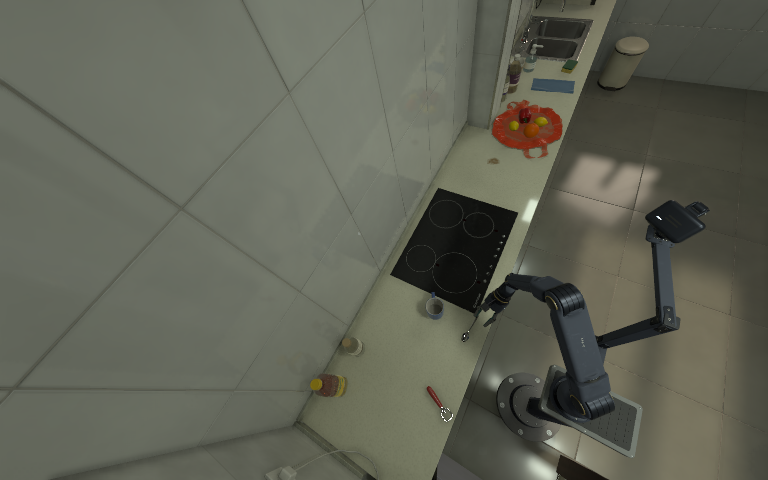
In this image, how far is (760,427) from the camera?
4.969ft

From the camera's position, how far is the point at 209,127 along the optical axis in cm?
46.3

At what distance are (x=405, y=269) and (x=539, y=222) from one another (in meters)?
1.46

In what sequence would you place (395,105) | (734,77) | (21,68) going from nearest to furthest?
1. (21,68)
2. (395,105)
3. (734,77)

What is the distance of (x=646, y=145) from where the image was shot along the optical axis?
8.005ft

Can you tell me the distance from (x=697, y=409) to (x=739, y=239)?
4.078 feet

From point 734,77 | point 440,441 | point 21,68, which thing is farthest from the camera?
point 734,77

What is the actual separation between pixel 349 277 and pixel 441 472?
0.97 meters

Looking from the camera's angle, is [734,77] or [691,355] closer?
[691,355]

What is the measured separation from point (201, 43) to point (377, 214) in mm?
796

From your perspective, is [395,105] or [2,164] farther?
[395,105]

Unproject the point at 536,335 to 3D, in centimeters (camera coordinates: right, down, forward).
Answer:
(102.8, 64.4, 190.9)

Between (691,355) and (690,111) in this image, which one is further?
(690,111)

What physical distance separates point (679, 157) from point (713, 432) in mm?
2006

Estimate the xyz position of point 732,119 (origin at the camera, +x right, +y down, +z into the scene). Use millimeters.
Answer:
(2965, -1025, 2409)

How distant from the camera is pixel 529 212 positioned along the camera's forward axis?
146.4 centimetres

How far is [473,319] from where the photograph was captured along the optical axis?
126.8 centimetres

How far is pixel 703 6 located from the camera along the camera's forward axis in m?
2.25

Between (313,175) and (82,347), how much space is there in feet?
1.70

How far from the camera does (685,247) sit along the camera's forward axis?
2.00 meters

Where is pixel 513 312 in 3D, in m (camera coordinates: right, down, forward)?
(0.916, 0.513, 2.002)

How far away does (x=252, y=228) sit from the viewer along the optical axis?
0.62 meters

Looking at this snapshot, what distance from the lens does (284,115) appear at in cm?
58.2
